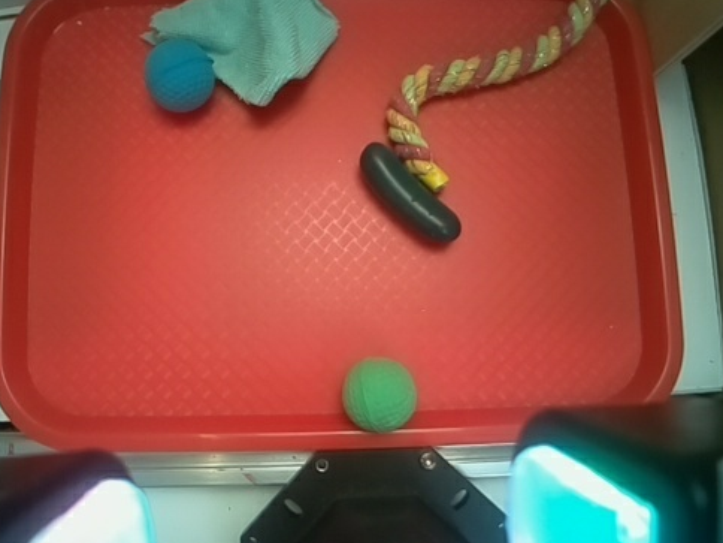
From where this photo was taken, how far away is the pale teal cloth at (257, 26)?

28.7 cm

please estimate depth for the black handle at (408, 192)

28.1 cm

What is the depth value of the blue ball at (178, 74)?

26.8 cm

